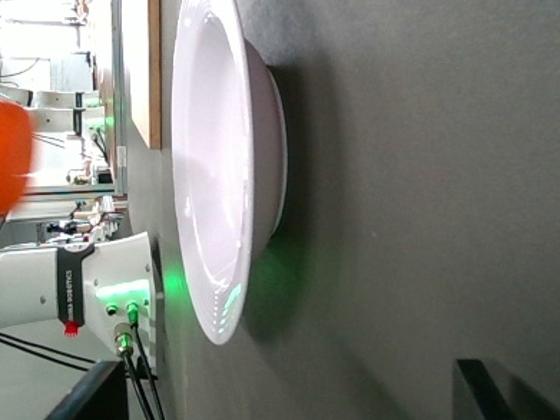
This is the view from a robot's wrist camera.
**How far off is the surface at (519, 192) from the surface at (519, 156) (cm)? Format: JSON**
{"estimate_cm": 0.9}

**How far off is the surface at (373, 369) from the surface at (517, 268) (cm)? Format: JSON**
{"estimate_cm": 9.3}

**How far off is the surface at (112, 416) from the surface at (351, 320) (cm)? Format: JSON**
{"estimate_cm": 10.8}

**What distance separates the surface at (517, 268) from the camera (cm)? Format: JSON**
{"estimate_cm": 13.5}

**Estimate depth: the surface at (519, 192). (in cm) Format: JSON**
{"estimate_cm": 13.3}

**What distance separates the surface at (549, 376) from the camera (cm)? Format: JSON**
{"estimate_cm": 12.8}

**is the surface at (351, 320) behind the surface at (112, 416) depth-wise
Format: JSON**
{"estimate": true}

**Identify whichever of the surface at (373, 369) and the surface at (519, 156) lies farther from the camera. Format: JSON**
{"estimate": "surface at (373, 369)"}

